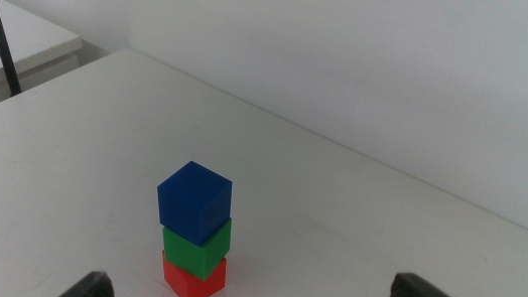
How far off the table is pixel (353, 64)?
Its height is 13 centimetres.
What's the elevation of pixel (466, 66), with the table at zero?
Its height is 18 centimetres.
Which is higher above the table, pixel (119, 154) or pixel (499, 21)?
It's pixel (499, 21).
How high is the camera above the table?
The camera is at 44 centimetres.
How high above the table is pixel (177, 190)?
Its height is 15 centimetres.
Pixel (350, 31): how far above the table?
It's 17 centimetres up.
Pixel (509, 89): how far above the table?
It's 17 centimetres up.
